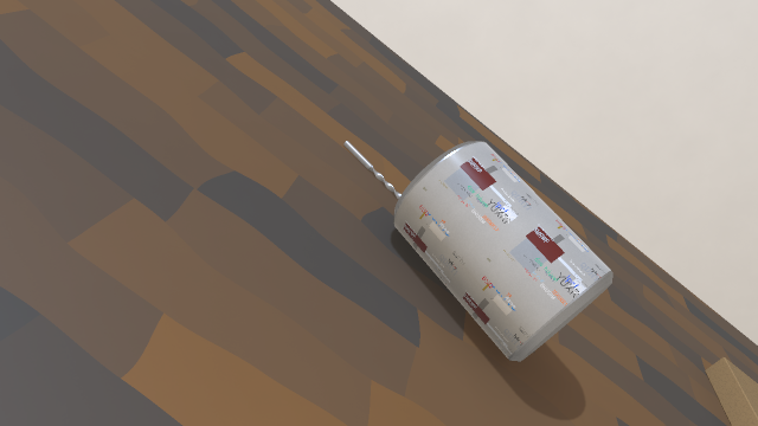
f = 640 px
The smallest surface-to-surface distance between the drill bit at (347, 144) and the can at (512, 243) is 1.9 cm.
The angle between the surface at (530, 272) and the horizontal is 65 degrees.
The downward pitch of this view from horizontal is 24 degrees.
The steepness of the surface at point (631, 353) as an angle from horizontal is 0 degrees.
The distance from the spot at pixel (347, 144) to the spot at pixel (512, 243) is 15.2 cm.
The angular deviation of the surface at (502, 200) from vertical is 50 degrees.
